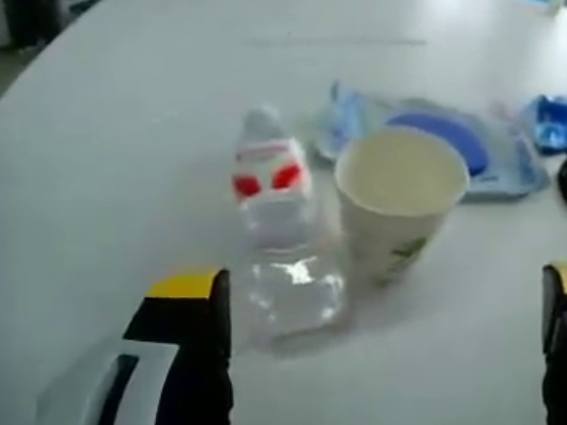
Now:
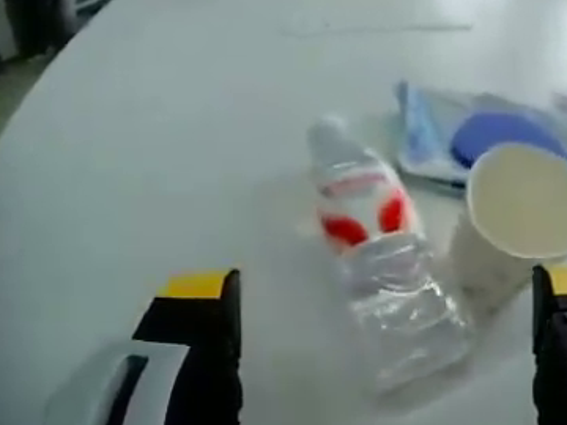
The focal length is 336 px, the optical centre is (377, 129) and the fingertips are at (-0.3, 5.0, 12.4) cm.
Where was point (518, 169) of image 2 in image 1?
[398, 148]
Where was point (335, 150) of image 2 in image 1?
[262, 132]
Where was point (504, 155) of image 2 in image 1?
[389, 135]
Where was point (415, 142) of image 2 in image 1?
[338, 134]
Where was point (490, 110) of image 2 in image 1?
[418, 112]
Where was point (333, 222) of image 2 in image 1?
[242, 186]
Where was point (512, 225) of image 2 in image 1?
[386, 196]
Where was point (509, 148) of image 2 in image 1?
[394, 129]
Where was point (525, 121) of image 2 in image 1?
[450, 123]
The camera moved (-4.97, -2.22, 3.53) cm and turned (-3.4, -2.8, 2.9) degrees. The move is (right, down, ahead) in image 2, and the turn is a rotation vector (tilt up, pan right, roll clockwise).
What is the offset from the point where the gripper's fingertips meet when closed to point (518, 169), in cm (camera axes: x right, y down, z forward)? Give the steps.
Same point in image 1: (398, 148)
Lens distortion: too large to triangulate
Depth ~ 17.0 cm
Right of the camera ~ 7.7 cm
Down from the camera ~ 2.1 cm
From the fingertips = (right, down, depth) - fingertips = (7.7, 2.1, 17.0) - (-0.3, 5.0, 12.4) = (8.0, -2.9, 4.6) cm
Between the fingers? no
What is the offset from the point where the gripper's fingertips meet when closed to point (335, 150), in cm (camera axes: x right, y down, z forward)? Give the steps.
Same point in image 1: (262, 132)
Lens distortion: too large to triangulate
Depth ~ 20.8 cm
Right of the camera = (x - centre x) * depth / focal length = (335 - 377) * 20.8 / 336 = -2.6 cm
Down from the camera = (y - centre y) * depth / focal length = (150 - 129) * 20.8 / 336 = 1.3 cm
From the fingertips = (right, down, depth) - fingertips = (-2.6, 1.3, 20.8) - (-0.3, 5.0, 12.4) = (-2.3, -3.7, 8.4) cm
Between the fingers? no
